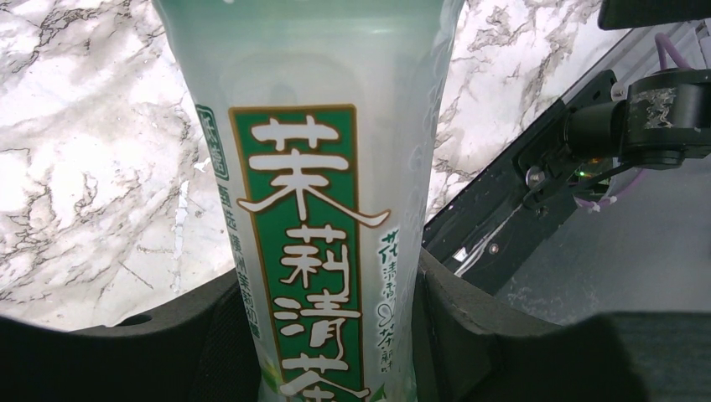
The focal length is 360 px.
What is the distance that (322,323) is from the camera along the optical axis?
0.08m

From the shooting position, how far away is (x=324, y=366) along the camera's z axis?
8.6cm

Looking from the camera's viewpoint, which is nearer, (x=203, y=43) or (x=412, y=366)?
(x=203, y=43)

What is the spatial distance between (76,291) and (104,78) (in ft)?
0.52

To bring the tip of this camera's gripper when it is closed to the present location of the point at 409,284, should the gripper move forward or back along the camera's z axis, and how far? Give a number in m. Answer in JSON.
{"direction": "back", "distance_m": 0.063}

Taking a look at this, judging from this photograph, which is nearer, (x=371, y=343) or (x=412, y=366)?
(x=371, y=343)

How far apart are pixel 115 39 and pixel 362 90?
29.0cm

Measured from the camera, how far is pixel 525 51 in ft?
1.36

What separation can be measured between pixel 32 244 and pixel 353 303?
28.6cm

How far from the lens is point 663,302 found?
1.804 feet

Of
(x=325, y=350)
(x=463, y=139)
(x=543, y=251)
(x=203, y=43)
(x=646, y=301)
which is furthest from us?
(x=646, y=301)

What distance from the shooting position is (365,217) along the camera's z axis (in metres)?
0.07

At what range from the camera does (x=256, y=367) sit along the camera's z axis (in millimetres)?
108

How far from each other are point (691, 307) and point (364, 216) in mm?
757

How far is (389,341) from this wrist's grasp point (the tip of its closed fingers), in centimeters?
6.5

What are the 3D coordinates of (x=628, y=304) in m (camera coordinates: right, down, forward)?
(0.388, 0.142, 0.517)

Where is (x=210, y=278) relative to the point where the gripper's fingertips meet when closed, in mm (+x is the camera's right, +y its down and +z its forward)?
(-116, 42, 150)

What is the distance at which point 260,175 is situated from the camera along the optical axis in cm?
6.3

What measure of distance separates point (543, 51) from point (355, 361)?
18.03 inches

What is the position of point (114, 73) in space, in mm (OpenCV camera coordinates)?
(-179, -97, 263)

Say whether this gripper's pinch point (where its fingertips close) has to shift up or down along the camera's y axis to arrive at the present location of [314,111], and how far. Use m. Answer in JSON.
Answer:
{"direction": "up", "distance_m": 0.033}

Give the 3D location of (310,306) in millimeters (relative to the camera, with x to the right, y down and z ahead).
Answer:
(-10, 22, 78)

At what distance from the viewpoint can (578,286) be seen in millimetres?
473

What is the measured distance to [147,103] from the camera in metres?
0.27

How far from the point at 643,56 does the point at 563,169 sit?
0.23m

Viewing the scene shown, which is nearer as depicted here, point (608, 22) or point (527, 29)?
point (608, 22)

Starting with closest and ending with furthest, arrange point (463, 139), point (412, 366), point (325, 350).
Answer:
point (325, 350)
point (412, 366)
point (463, 139)
